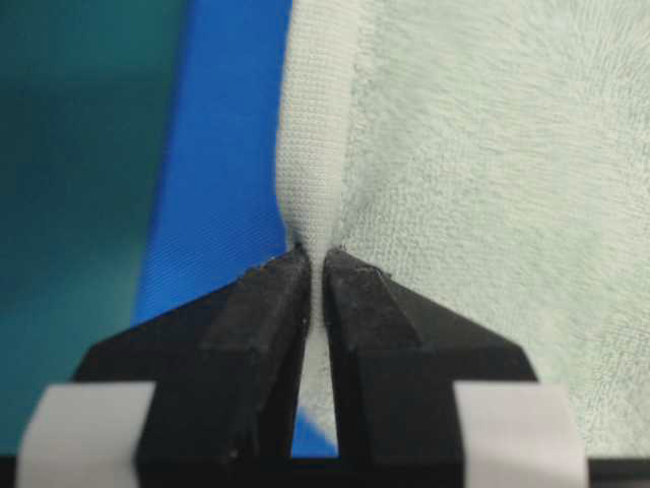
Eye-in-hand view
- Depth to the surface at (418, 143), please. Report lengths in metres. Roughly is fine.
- 0.20 metres
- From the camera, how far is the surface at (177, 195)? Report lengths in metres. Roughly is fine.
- 0.23 metres
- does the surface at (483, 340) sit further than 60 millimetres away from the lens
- Yes
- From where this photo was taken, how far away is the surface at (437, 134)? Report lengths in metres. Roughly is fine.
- 0.20 metres
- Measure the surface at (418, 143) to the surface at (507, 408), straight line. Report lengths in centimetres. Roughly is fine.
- 13 centimetres
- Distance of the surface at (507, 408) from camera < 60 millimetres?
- No
